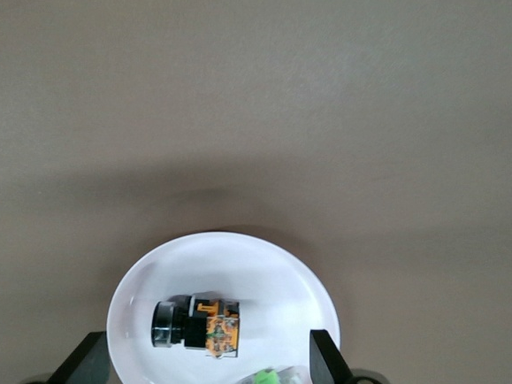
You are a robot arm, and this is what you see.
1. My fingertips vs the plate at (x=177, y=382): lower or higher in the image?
Higher.
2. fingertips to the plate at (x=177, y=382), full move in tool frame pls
Left by 3.5 centimetres, down by 10.5 centimetres and forward by 12.4 centimetres.
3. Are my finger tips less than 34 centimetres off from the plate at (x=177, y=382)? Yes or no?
Yes.
